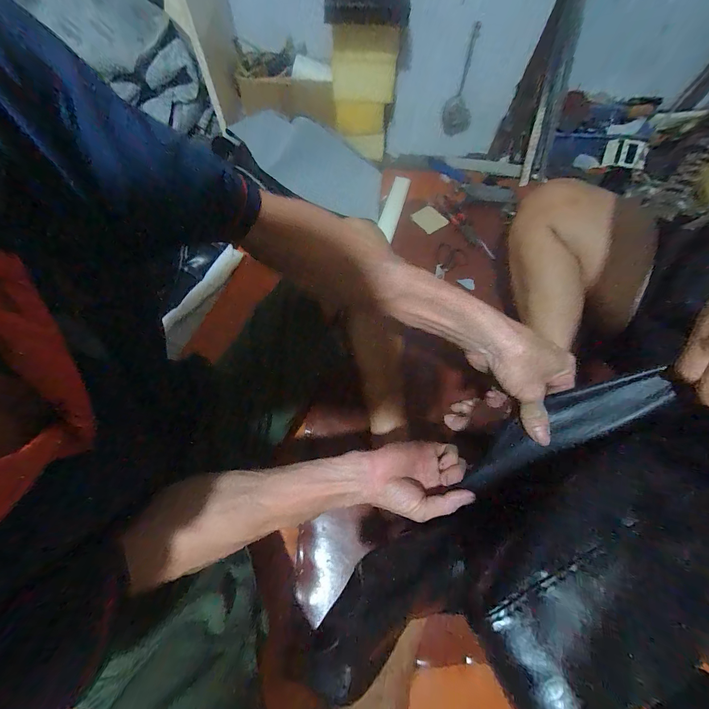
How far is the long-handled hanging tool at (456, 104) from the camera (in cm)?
79.3
